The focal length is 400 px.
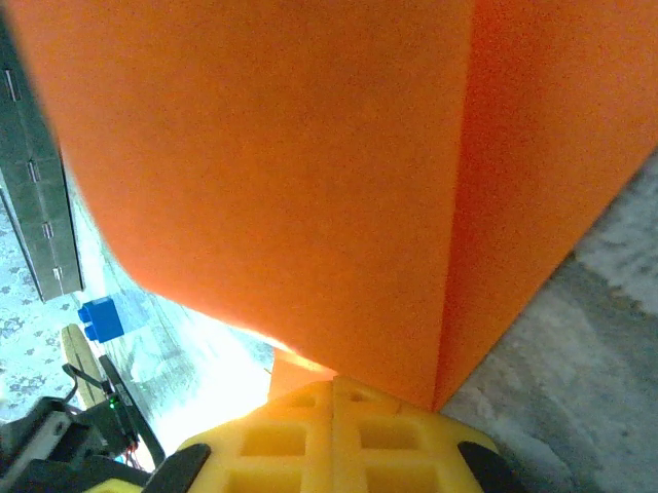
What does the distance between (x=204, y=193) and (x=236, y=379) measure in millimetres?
80

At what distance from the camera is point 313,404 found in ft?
0.26

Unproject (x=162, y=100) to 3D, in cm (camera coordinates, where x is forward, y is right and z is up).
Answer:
(10.1, -4.2, 3.7)

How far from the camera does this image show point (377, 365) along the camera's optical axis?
0.08 meters

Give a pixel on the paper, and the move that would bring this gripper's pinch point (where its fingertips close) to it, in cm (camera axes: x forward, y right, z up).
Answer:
(288, 154), offset (-1.7, -0.9, 5.3)

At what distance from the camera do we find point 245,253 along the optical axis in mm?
98

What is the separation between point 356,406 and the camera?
7.6 centimetres

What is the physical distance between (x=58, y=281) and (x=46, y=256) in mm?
53

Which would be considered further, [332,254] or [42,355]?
[42,355]

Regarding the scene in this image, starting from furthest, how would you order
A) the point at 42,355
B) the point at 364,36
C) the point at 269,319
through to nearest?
the point at 42,355
the point at 269,319
the point at 364,36

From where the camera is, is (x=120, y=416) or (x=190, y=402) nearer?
(x=190, y=402)

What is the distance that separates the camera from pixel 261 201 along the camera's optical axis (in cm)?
8.7

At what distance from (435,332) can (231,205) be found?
56 mm

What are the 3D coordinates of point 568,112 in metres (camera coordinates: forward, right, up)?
(0.042, 0.025, 0.014)

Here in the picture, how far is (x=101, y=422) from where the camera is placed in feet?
1.39

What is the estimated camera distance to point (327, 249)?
3.02 inches

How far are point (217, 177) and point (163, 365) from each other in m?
0.19

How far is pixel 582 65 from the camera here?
40 millimetres
